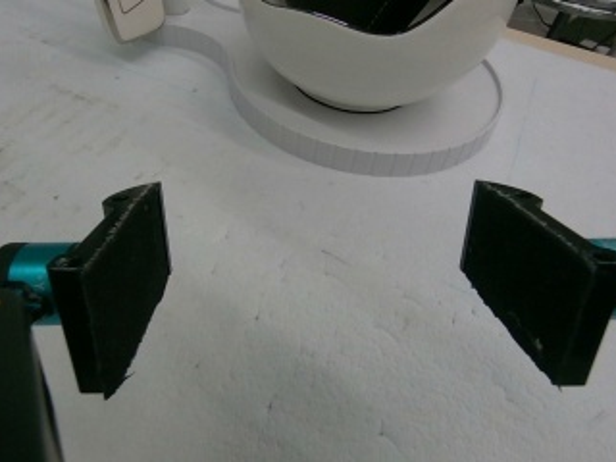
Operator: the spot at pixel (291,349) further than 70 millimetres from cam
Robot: Yes.
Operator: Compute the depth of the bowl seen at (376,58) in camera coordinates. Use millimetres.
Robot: Roughly 178 millimetres.
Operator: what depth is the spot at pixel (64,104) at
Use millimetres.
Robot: Roughly 227 millimetres.
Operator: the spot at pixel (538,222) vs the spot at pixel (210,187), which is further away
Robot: The spot at pixel (210,187).
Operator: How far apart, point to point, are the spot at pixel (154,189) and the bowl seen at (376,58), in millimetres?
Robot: Roughly 119 millimetres.
